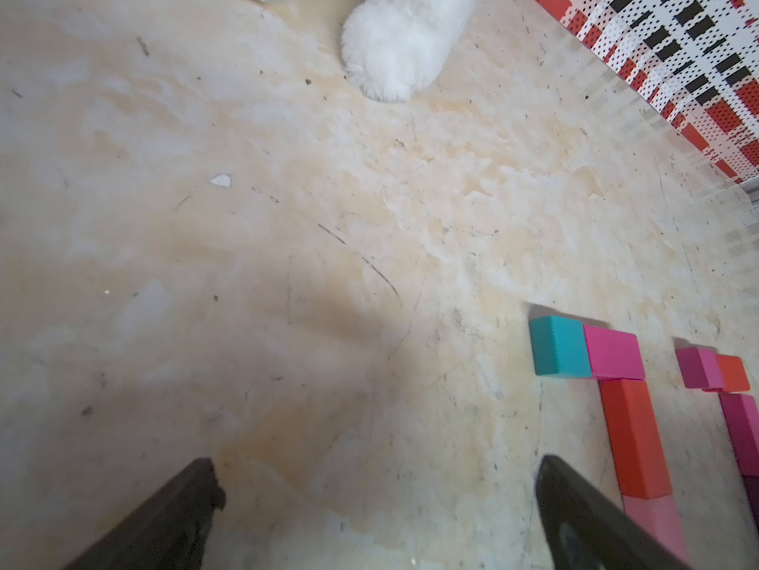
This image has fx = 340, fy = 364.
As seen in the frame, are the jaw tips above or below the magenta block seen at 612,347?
below
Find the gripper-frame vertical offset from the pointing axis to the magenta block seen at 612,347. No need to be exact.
down: 4 centimetres
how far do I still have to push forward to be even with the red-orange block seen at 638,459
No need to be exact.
7 centimetres
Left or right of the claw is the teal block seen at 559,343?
right
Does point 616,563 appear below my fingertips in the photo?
yes
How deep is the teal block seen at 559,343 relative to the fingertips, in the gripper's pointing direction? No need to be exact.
9 centimetres
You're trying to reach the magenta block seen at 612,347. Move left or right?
right
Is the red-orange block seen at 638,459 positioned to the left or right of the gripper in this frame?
right
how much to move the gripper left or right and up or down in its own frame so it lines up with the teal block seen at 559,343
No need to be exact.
right: 10 centimetres and down: 2 centimetres
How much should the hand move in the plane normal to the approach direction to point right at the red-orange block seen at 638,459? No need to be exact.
right: 15 centimetres and down: 8 centimetres
